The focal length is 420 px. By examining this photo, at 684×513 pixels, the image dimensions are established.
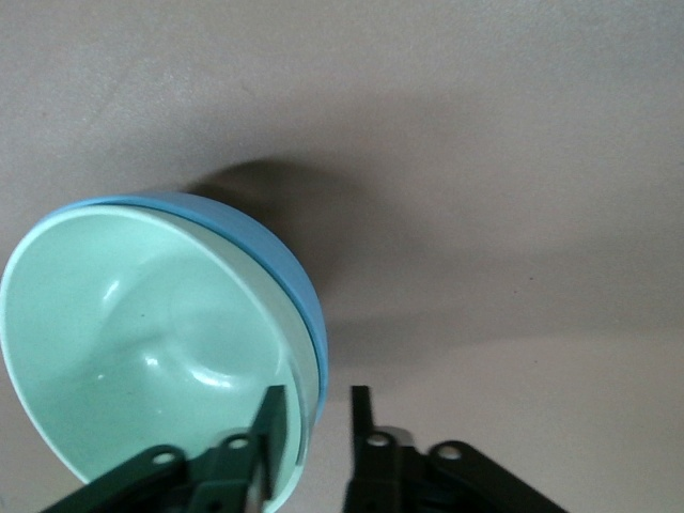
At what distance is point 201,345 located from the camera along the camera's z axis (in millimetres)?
205

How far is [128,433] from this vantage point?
7.21 inches

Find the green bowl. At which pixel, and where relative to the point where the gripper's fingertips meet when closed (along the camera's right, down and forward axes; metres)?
(140, 342), offset (-0.086, -0.020, 0.032)

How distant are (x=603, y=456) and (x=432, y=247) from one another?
0.495 feet

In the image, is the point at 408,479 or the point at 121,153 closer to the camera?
the point at 408,479

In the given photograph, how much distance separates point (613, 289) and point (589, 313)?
15 millimetres

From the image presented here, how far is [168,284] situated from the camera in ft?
0.629

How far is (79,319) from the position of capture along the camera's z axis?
17.2 cm

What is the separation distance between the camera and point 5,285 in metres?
0.141

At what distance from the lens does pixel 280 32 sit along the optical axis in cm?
15.3

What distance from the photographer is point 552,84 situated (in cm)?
14.7

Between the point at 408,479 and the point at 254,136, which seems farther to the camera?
the point at 254,136

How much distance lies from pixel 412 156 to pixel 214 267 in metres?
0.099

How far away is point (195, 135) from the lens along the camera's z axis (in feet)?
0.575

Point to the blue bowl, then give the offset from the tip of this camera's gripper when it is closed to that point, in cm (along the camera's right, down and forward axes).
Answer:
(268, 246), offset (-1.6, -6.4, -1.7)

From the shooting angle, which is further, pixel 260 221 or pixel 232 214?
pixel 260 221

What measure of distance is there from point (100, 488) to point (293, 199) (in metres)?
0.121

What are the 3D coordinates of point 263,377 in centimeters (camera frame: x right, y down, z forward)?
(-4.0, 6.0, 20.5)

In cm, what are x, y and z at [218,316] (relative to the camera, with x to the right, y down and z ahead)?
(-6.0, 2.8, 19.7)
